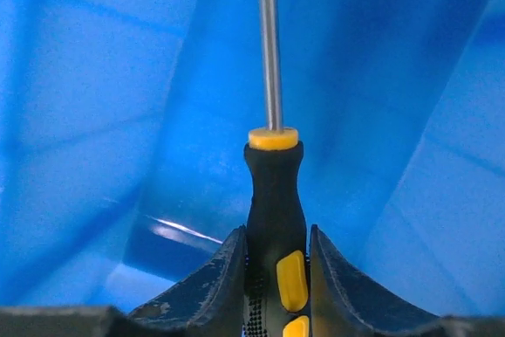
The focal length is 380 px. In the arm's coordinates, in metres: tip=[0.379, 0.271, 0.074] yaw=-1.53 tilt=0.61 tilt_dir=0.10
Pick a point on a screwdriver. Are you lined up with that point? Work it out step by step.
Screwdriver: at (278, 276)
Spot straight below the gripper: (279, 236)
Gap right in the image ≈ 0.001 m
Gap up in the image ≈ -0.005 m
Image right, in the arm's axes = (cos(yaw), sin(yaw)) = (cos(-1.53), sin(-1.53)) = (0.041, -0.999)
Image up, in the arm's axes = (-sin(yaw), cos(yaw)) = (0.999, 0.041)
Move = gap right · image right + gap up · image up = 0.001 · (0.041, -0.999) + (-0.005) · (0.999, 0.041) = (-0.005, -0.001) m
New position = tip + move = (0.379, 0.271) + (-0.005, -0.001) = (0.374, 0.270) m
Distance to move = √((-0.005)² + (-0.001)²) = 0.005 m
Lined up (within 0.02 m)? 0.005 < 0.02, so yes
